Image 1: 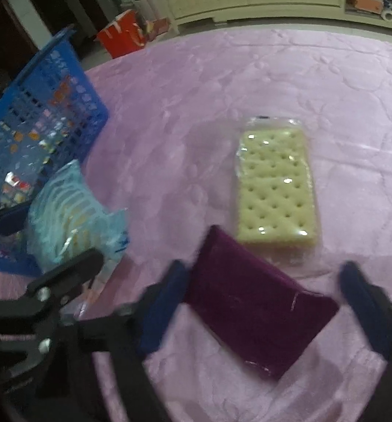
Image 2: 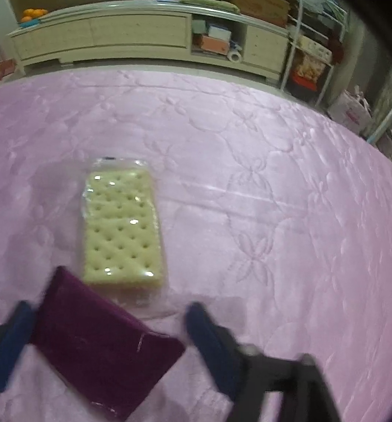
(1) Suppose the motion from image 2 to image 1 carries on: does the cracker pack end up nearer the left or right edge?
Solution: right
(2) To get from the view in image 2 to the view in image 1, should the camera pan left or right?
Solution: left
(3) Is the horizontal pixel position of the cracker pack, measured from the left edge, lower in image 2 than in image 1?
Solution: yes
